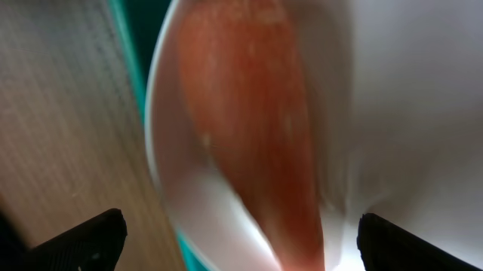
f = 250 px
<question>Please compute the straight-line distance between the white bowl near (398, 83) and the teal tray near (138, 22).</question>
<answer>0.075m</answer>
